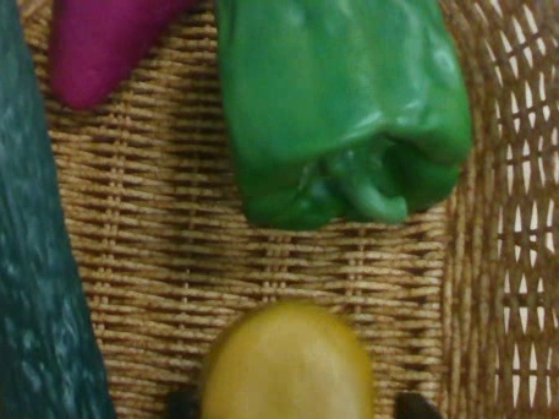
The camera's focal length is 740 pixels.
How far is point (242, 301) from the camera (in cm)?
25.7
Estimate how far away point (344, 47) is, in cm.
18.8
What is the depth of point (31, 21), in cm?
27.4
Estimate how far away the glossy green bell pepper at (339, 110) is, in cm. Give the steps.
Actual size ≈ 6.2 cm
Edge pixels: (225, 117), (469, 103)
Size in pixels = √((469 − 225)² + (117 − 103)²) = 244 px
Depth = focal length × actual size / size in pixels = 740 × 6.2 / 244 = 18.8 cm
